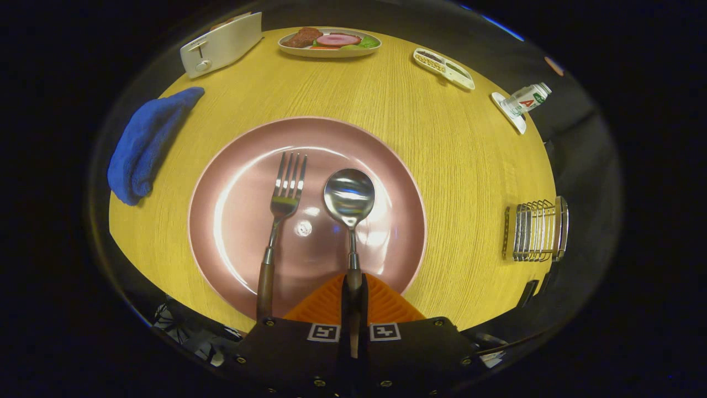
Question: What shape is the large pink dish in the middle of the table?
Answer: The large pink dish is round.

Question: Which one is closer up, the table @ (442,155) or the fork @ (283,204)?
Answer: The fork.

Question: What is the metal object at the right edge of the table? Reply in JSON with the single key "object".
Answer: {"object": "wire rack"}

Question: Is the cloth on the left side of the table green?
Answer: No, the cloth on the left side of the table is blue.

